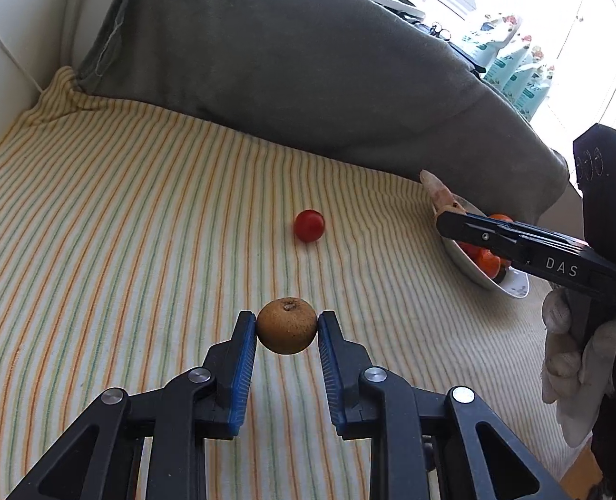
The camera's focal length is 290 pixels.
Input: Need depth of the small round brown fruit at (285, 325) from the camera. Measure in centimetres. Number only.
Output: 11
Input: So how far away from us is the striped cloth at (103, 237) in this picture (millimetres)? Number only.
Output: 155
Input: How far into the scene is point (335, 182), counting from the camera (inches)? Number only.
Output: 12
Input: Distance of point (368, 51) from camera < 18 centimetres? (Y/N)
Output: N
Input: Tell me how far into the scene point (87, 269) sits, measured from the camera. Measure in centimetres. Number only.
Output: 14
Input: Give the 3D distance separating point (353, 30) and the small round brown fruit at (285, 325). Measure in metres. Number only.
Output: 0.27
